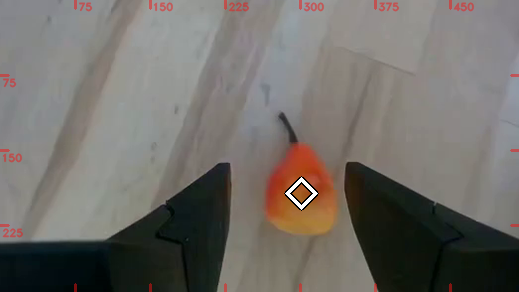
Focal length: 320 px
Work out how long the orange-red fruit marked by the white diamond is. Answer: 1.4 in
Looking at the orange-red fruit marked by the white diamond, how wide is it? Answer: 1.0 in
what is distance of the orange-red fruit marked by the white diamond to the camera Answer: 4.6 in
